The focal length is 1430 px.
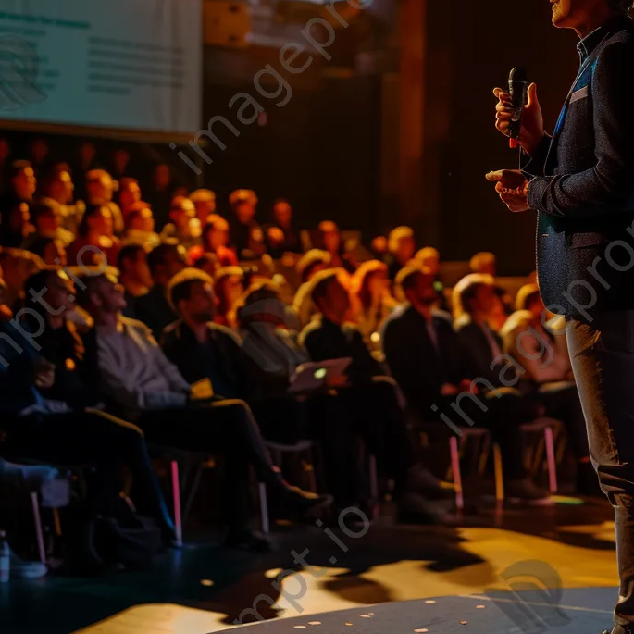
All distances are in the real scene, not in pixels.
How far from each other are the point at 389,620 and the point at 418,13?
11683 mm

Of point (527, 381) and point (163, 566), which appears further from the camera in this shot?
point (527, 381)

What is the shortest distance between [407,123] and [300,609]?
10.9 meters

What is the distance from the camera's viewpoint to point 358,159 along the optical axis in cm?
1680

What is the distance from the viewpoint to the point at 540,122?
3053mm

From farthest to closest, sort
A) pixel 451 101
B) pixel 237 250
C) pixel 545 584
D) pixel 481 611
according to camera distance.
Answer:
pixel 451 101
pixel 237 250
pixel 545 584
pixel 481 611

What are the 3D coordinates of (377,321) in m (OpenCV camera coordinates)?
(0.36, 0.03, 8.54)

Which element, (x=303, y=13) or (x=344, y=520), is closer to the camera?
(x=344, y=520)

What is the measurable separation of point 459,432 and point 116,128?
593cm

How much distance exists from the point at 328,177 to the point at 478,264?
6594mm

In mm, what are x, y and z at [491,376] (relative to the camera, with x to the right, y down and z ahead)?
(982, 333, 8000)

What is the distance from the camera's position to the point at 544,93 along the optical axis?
1390 cm

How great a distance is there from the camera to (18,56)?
11.8 meters

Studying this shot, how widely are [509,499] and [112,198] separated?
230 inches

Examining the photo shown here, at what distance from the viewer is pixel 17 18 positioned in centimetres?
1180

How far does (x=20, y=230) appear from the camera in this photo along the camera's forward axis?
985 centimetres

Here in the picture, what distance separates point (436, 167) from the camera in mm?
14751

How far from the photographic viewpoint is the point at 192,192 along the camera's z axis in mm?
13873

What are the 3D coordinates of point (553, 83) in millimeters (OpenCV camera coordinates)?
(2312, -2285, 13858)

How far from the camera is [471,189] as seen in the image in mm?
14488

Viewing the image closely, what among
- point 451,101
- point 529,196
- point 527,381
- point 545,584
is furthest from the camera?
point 451,101

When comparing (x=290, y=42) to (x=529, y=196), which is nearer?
(x=529, y=196)

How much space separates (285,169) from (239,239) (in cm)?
461
